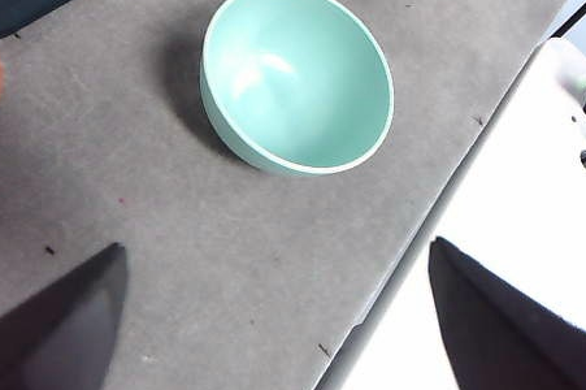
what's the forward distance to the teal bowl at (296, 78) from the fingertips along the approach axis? approximately 0.274m
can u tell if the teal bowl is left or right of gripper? right
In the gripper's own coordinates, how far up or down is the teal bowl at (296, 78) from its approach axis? down: 0.044m
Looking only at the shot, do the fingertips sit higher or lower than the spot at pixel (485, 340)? higher
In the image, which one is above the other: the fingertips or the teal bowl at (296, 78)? the teal bowl at (296, 78)
